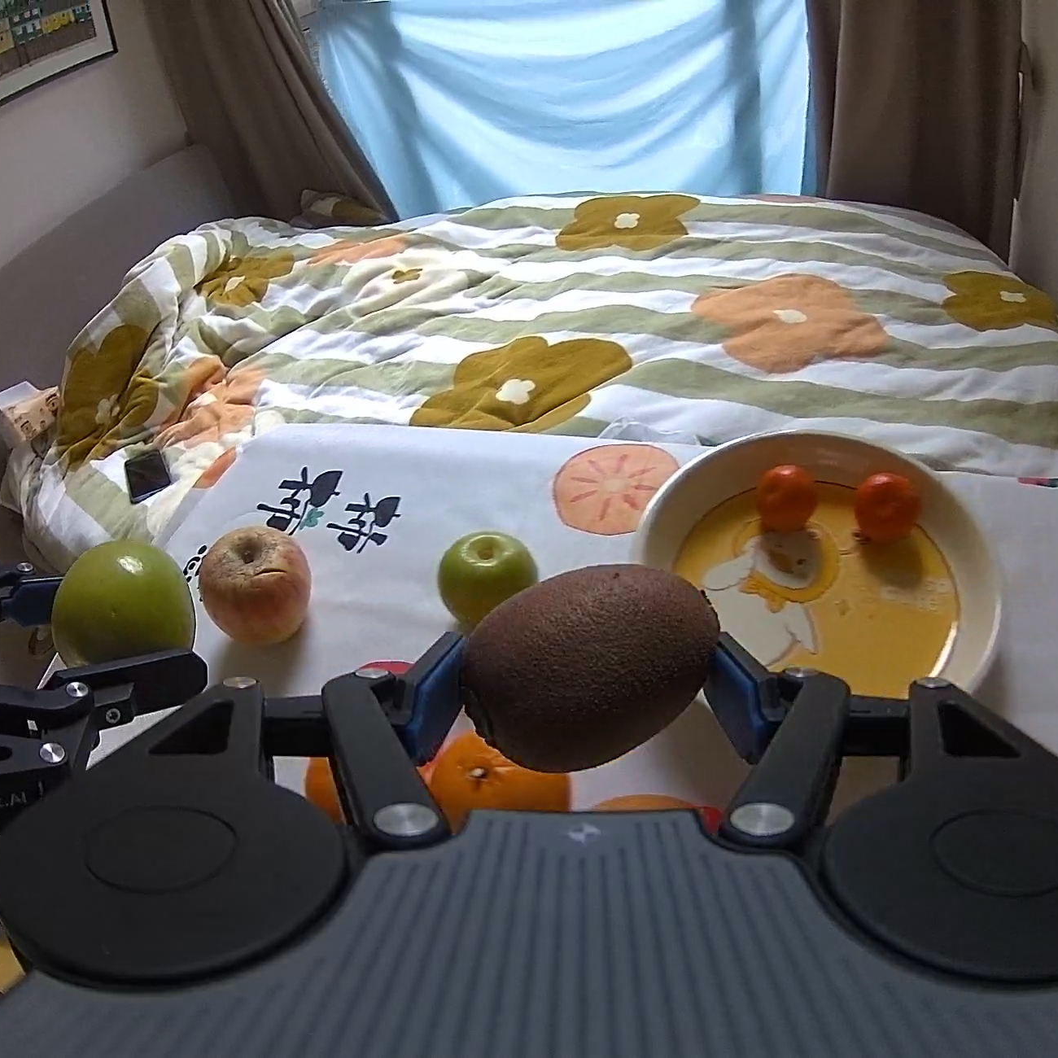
Find the true width of the brown kiwi. Answer in cm. Number only.
4.1

Now determine: the green apple located at x=485, y=567 or the brown kiwi, which is farther from the camera?
green apple

The floral quilt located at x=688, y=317 — depth? Answer in cm. Number only.
86.1

depth of the phone
Answer in cm. Number only.
82.8

